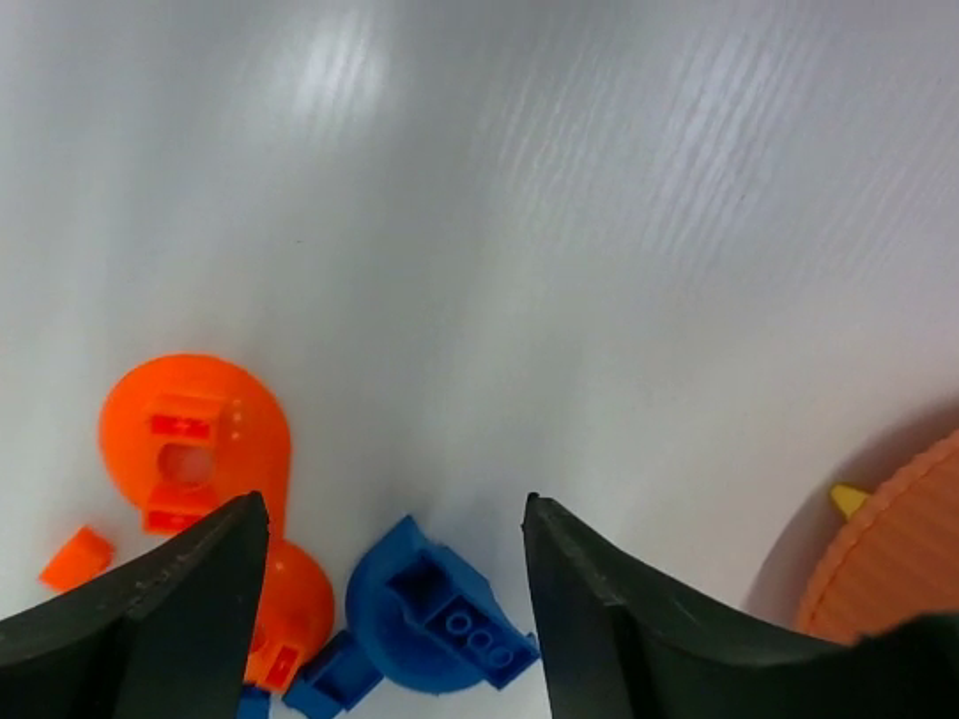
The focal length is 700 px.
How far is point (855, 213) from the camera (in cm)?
16.8
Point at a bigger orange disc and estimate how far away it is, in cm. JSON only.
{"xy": [195, 434], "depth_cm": 15.7}
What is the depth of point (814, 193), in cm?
16.5
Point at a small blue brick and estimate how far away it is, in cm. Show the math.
Pixel: (329, 673)
Edges: (303, 713), (363, 653)
Apparent size = √((363 − 303)² + (713 − 653)²) = 85 px
Physical size ≈ 2.5 cm
Distance = focal length × physical size ÷ apparent size = 700 × 2.5 ÷ 85 = 20.6 cm
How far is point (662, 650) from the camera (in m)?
0.065
